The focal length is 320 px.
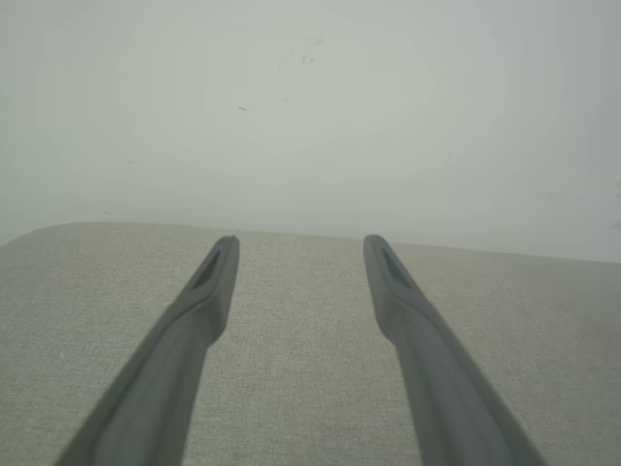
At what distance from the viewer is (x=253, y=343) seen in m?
0.280

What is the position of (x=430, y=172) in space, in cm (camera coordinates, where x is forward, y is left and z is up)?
(62.7, -23.9, 12.2)

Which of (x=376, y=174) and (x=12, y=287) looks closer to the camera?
(x=12, y=287)

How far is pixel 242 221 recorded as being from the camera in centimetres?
65.7

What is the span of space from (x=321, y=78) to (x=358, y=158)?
16.0 cm

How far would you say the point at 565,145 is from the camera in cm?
61.1

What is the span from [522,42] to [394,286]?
66.6 centimetres

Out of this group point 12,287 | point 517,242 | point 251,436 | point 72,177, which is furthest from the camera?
point 517,242

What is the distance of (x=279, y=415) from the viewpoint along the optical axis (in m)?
0.226

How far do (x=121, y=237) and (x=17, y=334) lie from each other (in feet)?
0.615

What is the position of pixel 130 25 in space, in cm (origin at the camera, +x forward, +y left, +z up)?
(50.2, 29.6, 34.3)

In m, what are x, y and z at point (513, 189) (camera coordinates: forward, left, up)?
(0.649, -0.425, 0.092)

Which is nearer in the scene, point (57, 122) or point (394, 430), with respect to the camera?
point (394, 430)

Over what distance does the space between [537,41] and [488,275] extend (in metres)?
0.437

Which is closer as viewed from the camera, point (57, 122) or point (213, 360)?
point (213, 360)

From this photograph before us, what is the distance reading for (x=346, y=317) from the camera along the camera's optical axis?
322 mm

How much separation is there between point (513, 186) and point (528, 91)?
18.6 cm

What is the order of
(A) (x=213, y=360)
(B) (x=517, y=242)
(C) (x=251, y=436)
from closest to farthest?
(C) (x=251, y=436) < (A) (x=213, y=360) < (B) (x=517, y=242)

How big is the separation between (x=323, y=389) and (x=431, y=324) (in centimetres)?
20.3

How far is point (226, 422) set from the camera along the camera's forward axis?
0.714ft

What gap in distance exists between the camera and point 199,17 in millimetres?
501

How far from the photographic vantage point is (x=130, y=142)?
588 mm

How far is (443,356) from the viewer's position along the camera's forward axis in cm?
6.4
